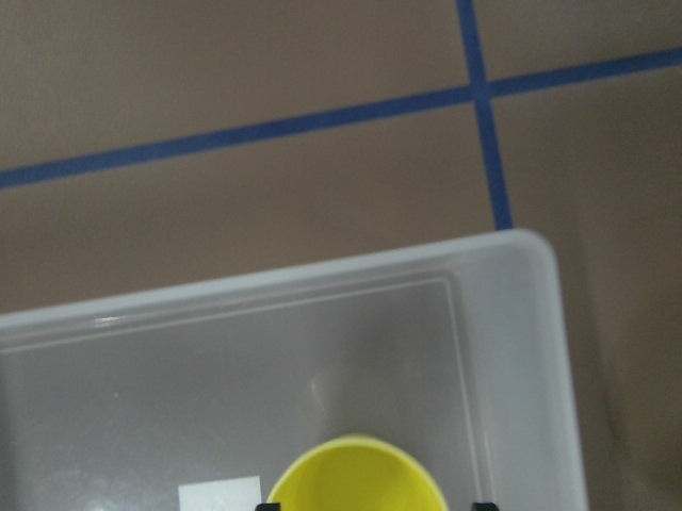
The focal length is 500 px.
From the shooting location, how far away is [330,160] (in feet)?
0.93

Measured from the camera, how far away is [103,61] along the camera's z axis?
0.28 meters

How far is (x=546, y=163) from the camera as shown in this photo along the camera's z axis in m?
0.29

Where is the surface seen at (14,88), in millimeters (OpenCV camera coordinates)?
(-186, -97, 281)

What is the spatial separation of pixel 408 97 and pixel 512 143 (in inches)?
2.56

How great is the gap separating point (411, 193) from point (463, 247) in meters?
0.11

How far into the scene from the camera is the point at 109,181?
11.05 inches

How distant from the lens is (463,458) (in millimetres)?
278

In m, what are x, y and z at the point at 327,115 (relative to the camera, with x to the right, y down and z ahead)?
(-0.008, -0.082, 0.284)

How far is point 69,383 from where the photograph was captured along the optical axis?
275 mm

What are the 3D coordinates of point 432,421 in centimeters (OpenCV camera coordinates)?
(5.1, 9.1, 27.8)

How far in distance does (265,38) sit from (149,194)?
0.11m

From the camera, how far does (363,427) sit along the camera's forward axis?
27.8cm

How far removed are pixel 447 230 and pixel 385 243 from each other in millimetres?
36

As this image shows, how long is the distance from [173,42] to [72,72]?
0.06 metres

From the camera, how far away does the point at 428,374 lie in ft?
0.92

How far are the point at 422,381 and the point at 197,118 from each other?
0.644 feet

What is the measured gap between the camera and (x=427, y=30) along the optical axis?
28.6cm
